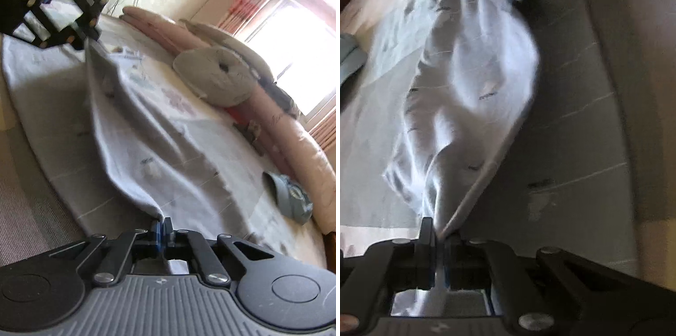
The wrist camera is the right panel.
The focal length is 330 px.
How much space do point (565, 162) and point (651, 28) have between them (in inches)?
4.27

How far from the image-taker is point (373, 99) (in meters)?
0.466

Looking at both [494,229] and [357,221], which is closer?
[494,229]

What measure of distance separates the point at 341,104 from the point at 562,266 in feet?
2.011

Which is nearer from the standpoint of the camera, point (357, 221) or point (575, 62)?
point (575, 62)

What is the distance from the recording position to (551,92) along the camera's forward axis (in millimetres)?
235

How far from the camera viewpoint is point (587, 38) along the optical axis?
22.5 cm

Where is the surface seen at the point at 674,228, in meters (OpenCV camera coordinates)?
(0.089, 0.032, 0.158)

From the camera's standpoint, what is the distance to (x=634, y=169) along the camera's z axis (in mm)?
182

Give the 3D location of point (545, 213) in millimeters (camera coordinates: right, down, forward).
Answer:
(24, 29, 210)

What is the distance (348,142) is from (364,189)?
5.16 inches

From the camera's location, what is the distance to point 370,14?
2.096ft

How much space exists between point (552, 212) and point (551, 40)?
0.440ft

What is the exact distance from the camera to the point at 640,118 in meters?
0.188

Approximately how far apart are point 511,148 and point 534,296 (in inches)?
7.09

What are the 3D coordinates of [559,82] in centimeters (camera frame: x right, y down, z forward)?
(3.9, -6.0, 23.2)

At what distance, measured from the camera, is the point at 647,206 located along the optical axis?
0.562ft

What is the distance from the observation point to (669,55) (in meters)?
0.182

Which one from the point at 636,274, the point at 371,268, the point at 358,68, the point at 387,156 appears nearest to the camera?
the point at 371,268

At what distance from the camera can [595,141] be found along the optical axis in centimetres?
20.1

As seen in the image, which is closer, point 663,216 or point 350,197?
point 663,216

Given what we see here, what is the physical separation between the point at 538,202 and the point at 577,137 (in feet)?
0.159

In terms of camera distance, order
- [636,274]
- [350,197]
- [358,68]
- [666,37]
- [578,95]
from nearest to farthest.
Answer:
[636,274] → [666,37] → [578,95] → [350,197] → [358,68]
